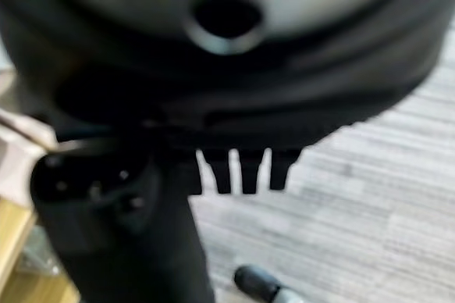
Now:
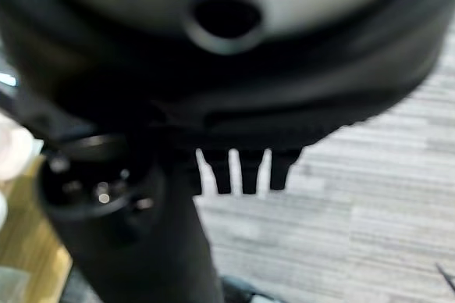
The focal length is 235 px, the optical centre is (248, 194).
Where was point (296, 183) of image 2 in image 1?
[334, 183]
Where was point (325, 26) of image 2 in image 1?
on the gripper
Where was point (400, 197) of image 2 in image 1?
[443, 211]
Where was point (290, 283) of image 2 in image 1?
[315, 282]
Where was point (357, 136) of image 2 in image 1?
[406, 141]
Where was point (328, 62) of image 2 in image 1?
on the gripper
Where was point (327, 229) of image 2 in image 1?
[360, 234]
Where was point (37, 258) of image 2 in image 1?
hidden
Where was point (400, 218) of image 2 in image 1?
[440, 232]
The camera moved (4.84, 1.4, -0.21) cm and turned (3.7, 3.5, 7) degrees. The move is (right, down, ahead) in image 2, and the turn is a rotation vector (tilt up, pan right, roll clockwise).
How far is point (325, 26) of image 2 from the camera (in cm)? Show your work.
Same point in image 1: it moves with the camera, so can't triangulate
Depth by eye ≈ 4.4 cm
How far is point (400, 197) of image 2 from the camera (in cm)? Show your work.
Same point in image 1: (443, 211)
Lens distortion: small
With the camera's turn undone = (443, 211) rotated by (-3.7, -3.5, -7) degrees = (422, 203)
Parallax in x = 422 - 400 = 22 px
Pixels from centre = 422 - 248 = 174 px
Depth = (focal length · move right - pixels from centre · move ahead) / parallax = (235 · 4.84 - 174 · (-0.21)) / 22 = (1137.4 - (-36.54)) / 22 = 1173.94 / 22 = 53.4 cm
